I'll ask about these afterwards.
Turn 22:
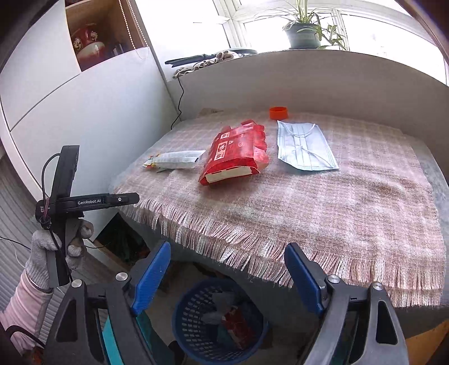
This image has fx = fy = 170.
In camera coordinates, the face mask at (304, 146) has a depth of 26.7 centimeters.
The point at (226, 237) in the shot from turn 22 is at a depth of 19.0 centimeters.
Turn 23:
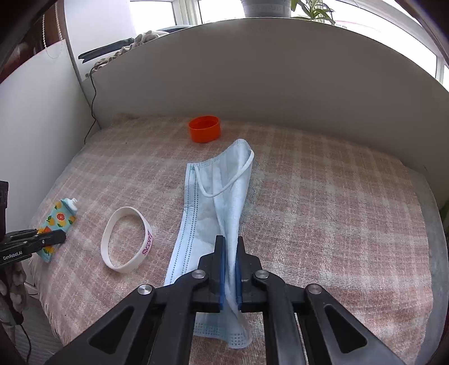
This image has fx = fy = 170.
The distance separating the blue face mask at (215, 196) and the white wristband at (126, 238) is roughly 10.5 centimeters.
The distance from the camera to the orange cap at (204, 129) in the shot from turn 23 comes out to 22.6 centimeters.
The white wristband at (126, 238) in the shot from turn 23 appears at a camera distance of 15.4 centimeters.
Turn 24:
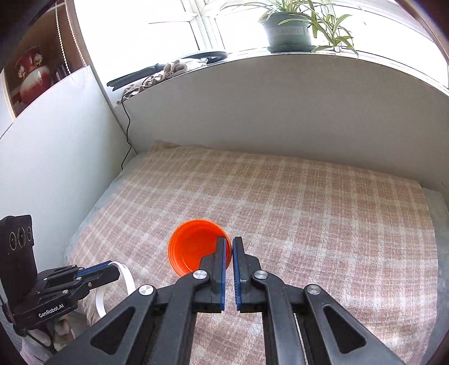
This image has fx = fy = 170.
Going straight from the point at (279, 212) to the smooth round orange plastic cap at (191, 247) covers 13.6 centimeters.
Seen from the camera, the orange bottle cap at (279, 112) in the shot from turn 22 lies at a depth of 37.4 centimeters.
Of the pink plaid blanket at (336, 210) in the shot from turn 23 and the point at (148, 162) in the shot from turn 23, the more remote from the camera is the point at (148, 162) in the shot from turn 23.
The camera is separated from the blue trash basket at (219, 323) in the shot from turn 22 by 43.5 centimeters.
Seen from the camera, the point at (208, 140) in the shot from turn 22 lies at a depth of 40.8 centimeters.
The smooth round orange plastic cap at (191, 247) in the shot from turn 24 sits 13.2 centimeters from the camera.
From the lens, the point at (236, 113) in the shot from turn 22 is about 49.5 centimeters away.
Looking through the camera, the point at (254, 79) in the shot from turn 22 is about 41.5 centimeters away.
